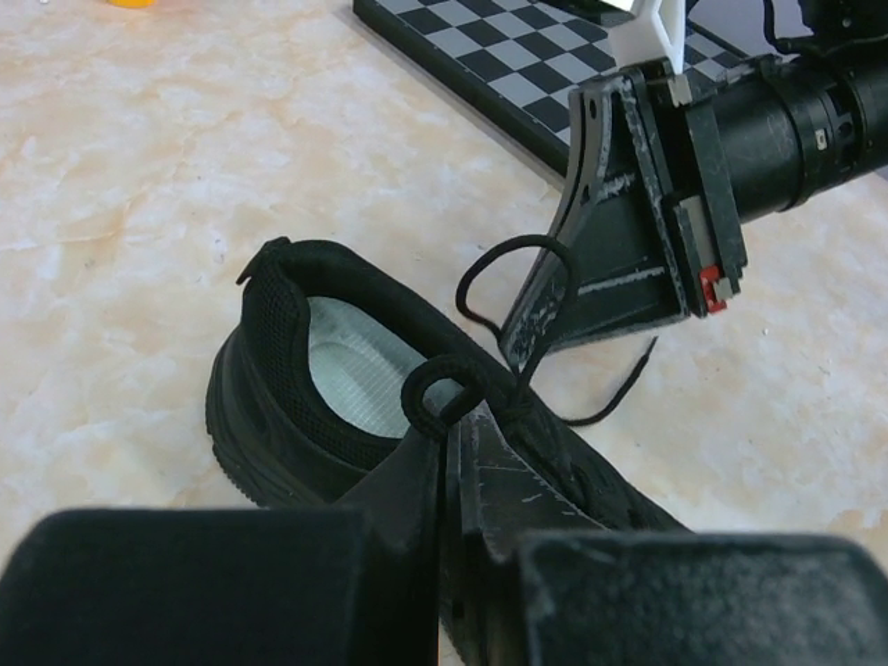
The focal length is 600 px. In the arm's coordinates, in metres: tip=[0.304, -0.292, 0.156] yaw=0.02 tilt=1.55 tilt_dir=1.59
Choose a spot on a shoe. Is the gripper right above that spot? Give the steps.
Shoe: at (336, 333)
Where the gripper would land: (394, 582)
Error right in the image ≈ -0.036 m
Error up in the image ≈ 0.064 m
Image right, in the arm's axes = (cos(yaw), sin(yaw)) = (cos(0.02), sin(0.02)) = (1.000, 0.020)
Image up, in the arm's axes = (-sin(yaw), cos(yaw)) = (-0.020, 1.000)
Move = error right × image right + error up × image up = -0.036 × (1.000, 0.020) + 0.064 × (-0.020, 1.000) = (-0.037, 0.063) m
Goal = tip + move = (0.304, -0.292) + (-0.037, 0.063) = (0.267, -0.229) m
Distance to move = √((-0.037)² + 0.063²) = 0.073 m
Lined up (within 0.02 m)? 0.073 ≥ 0.02, so no
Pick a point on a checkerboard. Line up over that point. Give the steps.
Checkerboard: at (508, 52)
Where the gripper would land: (394, 582)
Error right in the image ≈ 0.062 m
Error up in the image ≈ 0.419 m
Image right, in the arm's axes = (cos(yaw), sin(yaw)) = (cos(0.02), sin(0.02)) = (1.000, 0.020)
Image up, in the arm's axes = (-sin(yaw), cos(yaw)) = (-0.020, 1.000)
Move = error right × image right + error up × image up = 0.062 × (1.000, 0.020) + 0.419 × (-0.020, 1.000) = (0.054, 0.420) m
Goal = tip + move = (0.304, -0.292) + (0.054, 0.420) = (0.358, 0.128) m
Distance to move = √(0.054² + 0.420²) = 0.423 m
Lined up before moving (within 0.02 m)? 0.423 ≥ 0.02, so no
